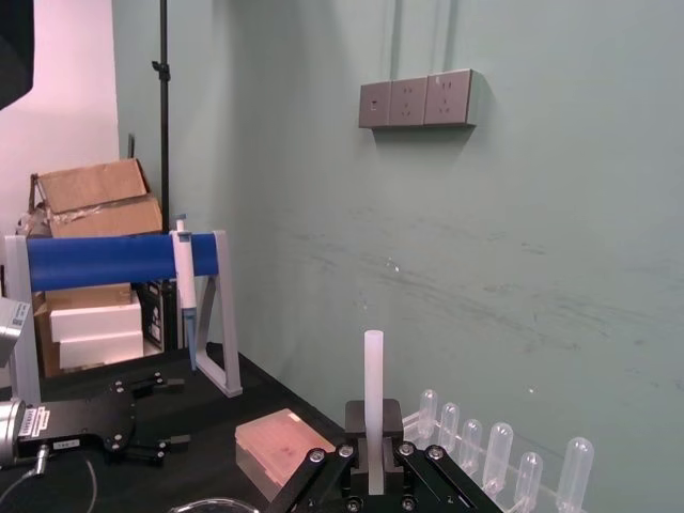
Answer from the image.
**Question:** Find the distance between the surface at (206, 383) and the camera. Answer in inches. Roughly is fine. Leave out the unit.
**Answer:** 30

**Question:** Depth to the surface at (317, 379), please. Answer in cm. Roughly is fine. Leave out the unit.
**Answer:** 116

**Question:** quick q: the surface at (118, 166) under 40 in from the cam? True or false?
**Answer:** False.

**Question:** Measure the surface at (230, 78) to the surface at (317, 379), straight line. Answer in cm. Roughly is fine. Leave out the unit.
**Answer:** 99

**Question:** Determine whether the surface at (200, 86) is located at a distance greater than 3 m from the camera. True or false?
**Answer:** False.

